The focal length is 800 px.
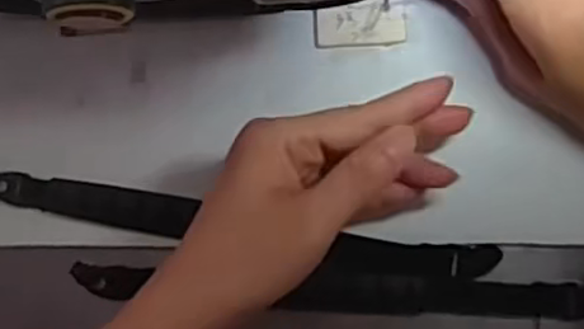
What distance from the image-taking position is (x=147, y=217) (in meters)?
0.363

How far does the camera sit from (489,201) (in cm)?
35.5

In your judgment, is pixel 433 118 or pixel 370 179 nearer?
pixel 370 179

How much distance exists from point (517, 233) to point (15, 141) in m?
0.232

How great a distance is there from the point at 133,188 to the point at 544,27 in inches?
7.31

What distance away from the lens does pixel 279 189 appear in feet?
0.971

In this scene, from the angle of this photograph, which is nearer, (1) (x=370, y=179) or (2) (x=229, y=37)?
(1) (x=370, y=179)

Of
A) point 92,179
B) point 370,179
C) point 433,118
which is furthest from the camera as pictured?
point 92,179

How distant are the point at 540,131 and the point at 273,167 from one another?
0.126m

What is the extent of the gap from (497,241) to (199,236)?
136 mm

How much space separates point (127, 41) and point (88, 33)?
0.019 meters

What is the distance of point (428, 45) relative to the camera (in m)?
0.358

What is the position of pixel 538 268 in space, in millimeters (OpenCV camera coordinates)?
(107, 45, 353)

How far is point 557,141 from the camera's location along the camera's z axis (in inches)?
13.72

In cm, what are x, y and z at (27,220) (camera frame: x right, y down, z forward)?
(-12.3, 2.6, 36.8)

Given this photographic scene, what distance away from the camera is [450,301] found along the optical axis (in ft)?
1.168

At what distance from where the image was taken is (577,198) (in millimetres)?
348

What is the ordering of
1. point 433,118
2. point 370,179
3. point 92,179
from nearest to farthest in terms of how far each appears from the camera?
1. point 370,179
2. point 433,118
3. point 92,179

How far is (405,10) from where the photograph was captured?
1.176ft

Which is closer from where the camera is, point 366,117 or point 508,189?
point 366,117

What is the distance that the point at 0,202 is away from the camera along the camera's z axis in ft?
1.208

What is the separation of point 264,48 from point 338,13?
37 millimetres

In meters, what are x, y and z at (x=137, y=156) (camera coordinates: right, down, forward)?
(-0.070, -0.003, 0.362)
